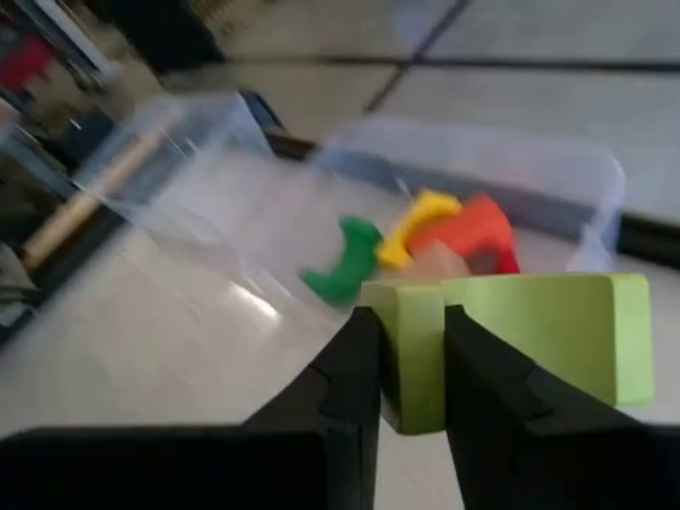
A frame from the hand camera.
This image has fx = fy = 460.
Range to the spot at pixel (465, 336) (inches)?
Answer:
I'd estimate 3.3 in.
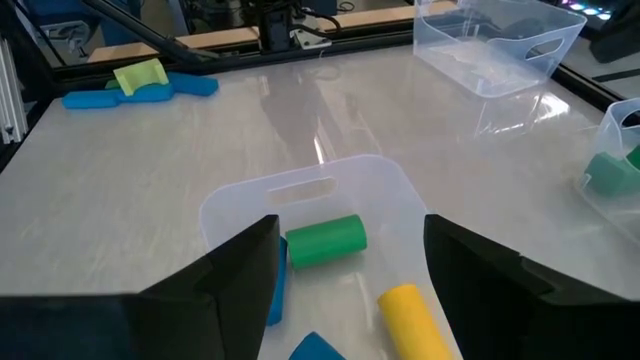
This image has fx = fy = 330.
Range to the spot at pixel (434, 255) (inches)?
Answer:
I'd estimate 3.8 in.
